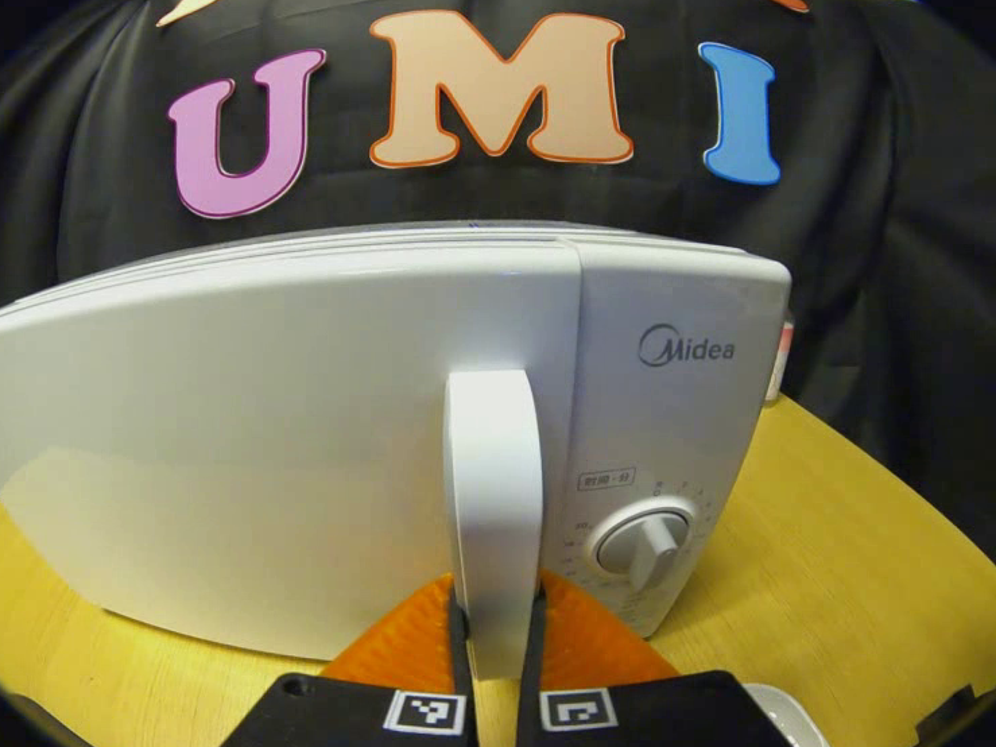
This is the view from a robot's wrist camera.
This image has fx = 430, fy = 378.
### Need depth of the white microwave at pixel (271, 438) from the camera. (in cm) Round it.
Approximately 11 cm.

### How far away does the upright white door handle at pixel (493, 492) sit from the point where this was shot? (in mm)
It's about 90 mm away.

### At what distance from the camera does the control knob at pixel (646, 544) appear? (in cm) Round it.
Close to 14 cm.

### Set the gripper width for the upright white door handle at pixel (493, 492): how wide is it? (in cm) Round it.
Looks like 2 cm.

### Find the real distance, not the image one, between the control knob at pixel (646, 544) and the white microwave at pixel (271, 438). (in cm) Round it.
~13 cm

